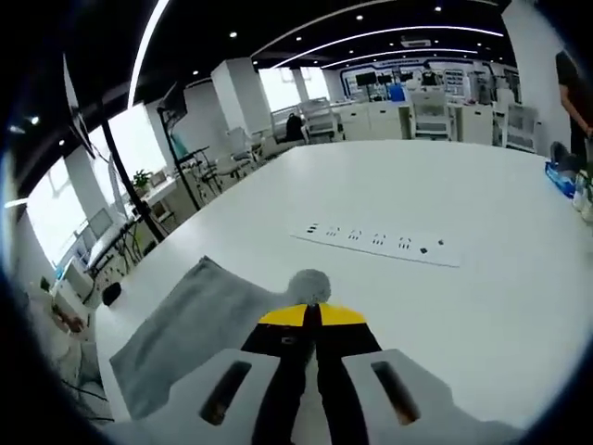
| nearer item, pixel (x=447, y=226) vs pixel (x=412, y=184) | Pixel (x=447, y=226). |
| nearer item, pixel (x=375, y=82) vs pixel (x=165, y=90) | Pixel (x=165, y=90). |
| nearer item, pixel (x=201, y=134) vs pixel (x=294, y=138) | Pixel (x=294, y=138). |
| camera-to-pixel (x=322, y=104) distance | 2.46 m. |
| pixel (x=322, y=104) → pixel (x=412, y=184) length | 2.56 m. |
